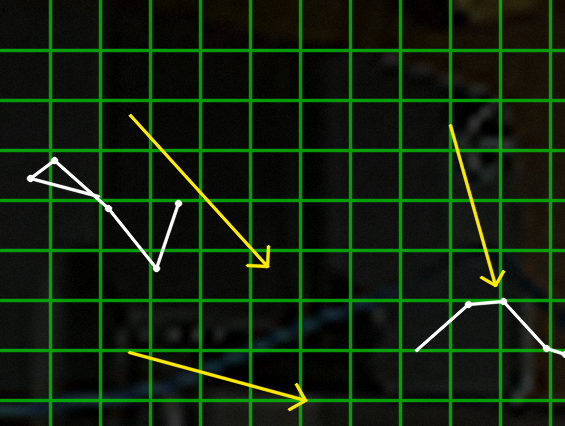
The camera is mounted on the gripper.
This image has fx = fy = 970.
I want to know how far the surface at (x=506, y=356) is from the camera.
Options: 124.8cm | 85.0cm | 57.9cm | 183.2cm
85.0cm
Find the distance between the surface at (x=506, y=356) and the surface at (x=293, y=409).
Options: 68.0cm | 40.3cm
40.3cm
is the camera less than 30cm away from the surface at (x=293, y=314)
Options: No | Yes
No
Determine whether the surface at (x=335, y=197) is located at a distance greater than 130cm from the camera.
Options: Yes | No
No
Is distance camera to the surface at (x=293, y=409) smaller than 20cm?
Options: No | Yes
No
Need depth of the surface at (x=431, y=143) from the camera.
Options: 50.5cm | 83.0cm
83.0cm
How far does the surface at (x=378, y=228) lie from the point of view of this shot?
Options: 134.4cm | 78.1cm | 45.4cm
78.1cm
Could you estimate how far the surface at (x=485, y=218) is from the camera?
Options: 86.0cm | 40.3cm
86.0cm
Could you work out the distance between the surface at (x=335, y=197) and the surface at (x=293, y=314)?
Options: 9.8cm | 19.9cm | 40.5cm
9.8cm
